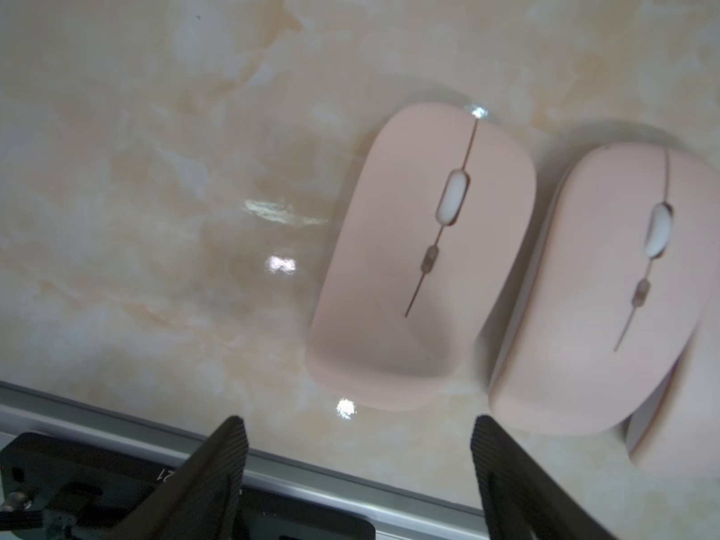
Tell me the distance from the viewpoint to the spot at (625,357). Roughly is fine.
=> 4 inches
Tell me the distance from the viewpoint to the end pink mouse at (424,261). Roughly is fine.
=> 4 inches
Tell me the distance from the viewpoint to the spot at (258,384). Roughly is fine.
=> 6 inches
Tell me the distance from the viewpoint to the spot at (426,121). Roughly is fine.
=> 4 inches
